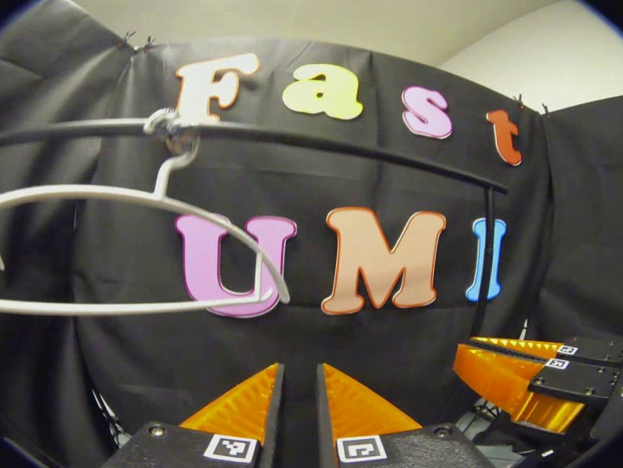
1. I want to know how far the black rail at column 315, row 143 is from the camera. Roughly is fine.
244mm
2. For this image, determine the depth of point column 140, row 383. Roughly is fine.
549mm
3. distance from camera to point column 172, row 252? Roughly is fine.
622mm
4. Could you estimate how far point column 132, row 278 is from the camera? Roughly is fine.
603mm
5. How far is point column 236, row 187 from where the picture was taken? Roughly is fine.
648mm
